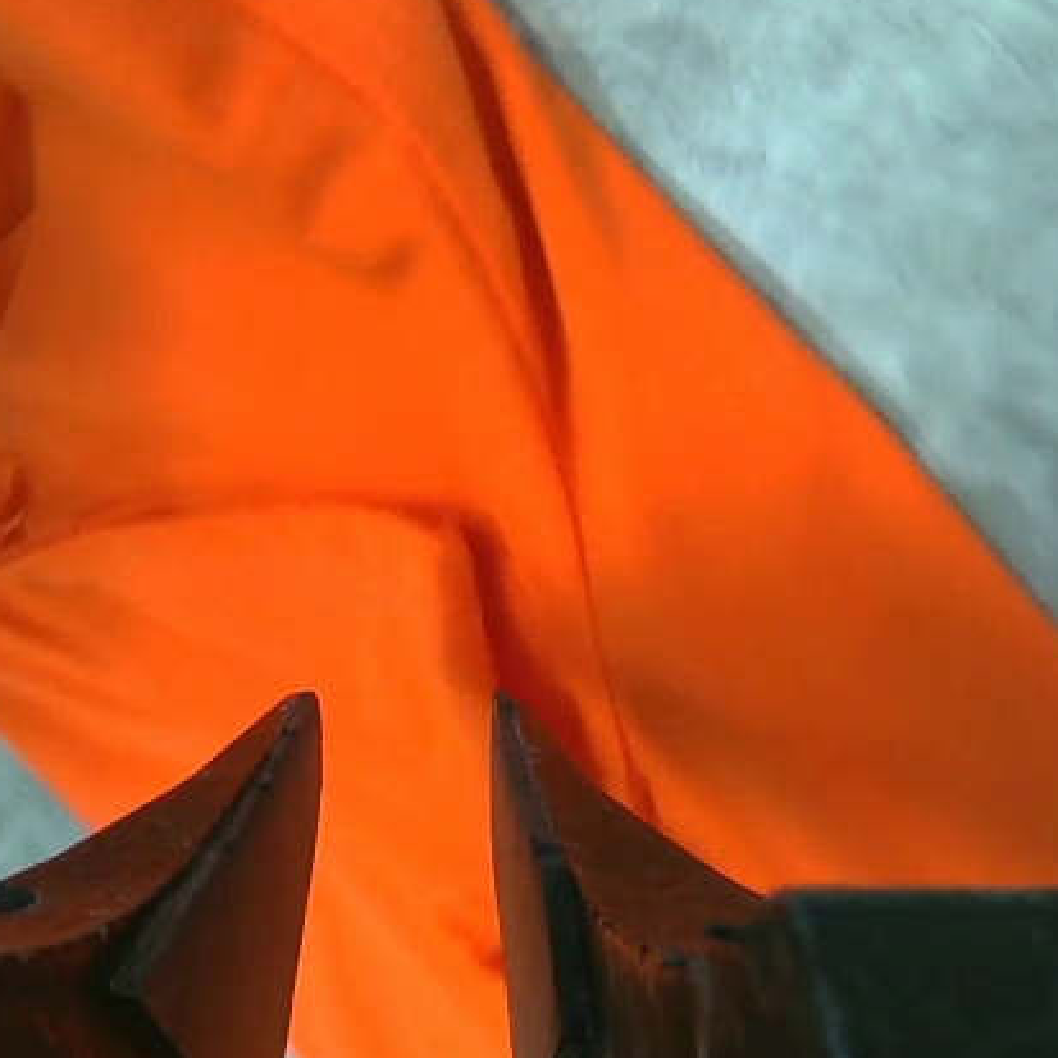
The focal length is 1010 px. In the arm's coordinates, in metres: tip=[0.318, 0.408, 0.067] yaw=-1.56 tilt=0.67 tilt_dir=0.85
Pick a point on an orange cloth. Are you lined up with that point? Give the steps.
Orange cloth: at (290, 359)
Spot straight below the gripper: (511, 624)
Error right in the picture ≈ -0.046 m
Error up in the picture ≈ 0.041 m
Picture right, in the arm's axes = (cos(yaw), sin(yaw)) = (cos(-1.56), sin(-1.56)) = (0.011, -1.000)
Picture up, in the arm's axes = (-sin(yaw), cos(yaw)) = (1.000, 0.011)
Move = error right × picture right + error up × picture up = -0.046 × (0.011, -1.000) + 0.041 × (1.000, 0.011) = (0.040, 0.046) m
Goal = tip + move = (0.318, 0.408) + (0.040, 0.046) = (0.358, 0.454) m
Distance to move = √(0.040² + 0.046²) = 0.061 m
Lined up (within 0.02 m)? 0.061 ≥ 0.02, so no
